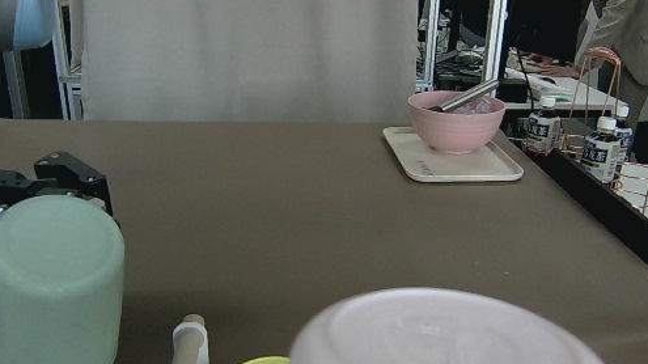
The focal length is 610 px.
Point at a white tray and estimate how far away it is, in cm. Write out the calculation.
Pixel: (488, 164)
Endpoints: (393, 150), (523, 172)
Span in the image = √((523 - 393)² + (172 - 150)²) = 132 px
True span ≈ 25.9 cm
Depth = focal length · true span / span in the image = 610 · 25.9 / 132 = 119.7 cm
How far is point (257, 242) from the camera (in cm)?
84.0
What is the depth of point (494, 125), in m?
1.195
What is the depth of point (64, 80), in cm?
192.1
